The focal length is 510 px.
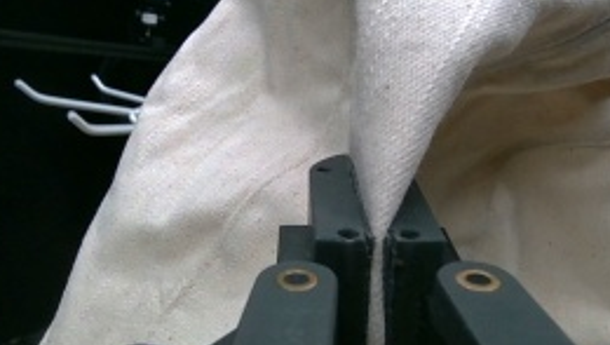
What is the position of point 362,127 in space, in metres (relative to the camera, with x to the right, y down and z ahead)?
(0.011, -0.008, 0.096)

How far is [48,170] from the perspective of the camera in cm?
142.8

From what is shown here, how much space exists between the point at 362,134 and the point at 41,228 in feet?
5.192

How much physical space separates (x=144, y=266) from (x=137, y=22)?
1.450m

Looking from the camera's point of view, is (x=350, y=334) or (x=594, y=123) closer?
(x=350, y=334)

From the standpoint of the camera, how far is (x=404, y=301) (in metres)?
0.082

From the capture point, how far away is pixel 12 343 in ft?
5.026

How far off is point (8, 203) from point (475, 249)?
147.2 centimetres

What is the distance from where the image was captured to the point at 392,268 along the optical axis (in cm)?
8.1

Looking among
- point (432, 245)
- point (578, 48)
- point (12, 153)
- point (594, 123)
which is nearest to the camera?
point (432, 245)

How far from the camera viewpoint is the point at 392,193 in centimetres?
9.0

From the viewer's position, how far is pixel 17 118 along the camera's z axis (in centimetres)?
131.7

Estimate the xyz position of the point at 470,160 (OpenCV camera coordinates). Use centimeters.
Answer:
(5.7, -0.4, 17.5)

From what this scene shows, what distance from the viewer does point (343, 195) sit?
3.74 inches

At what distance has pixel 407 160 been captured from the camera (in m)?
0.091

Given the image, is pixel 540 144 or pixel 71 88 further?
pixel 71 88

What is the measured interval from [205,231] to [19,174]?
142.1 centimetres

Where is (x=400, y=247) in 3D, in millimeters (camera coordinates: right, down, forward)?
(15, 12, 80)

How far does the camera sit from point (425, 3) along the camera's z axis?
0.317 feet

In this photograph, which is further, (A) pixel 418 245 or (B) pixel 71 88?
(B) pixel 71 88

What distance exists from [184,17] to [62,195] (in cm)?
64.6

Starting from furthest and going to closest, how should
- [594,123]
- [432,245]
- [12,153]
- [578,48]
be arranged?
[12,153] → [594,123] → [578,48] → [432,245]

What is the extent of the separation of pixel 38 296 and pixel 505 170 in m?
1.651
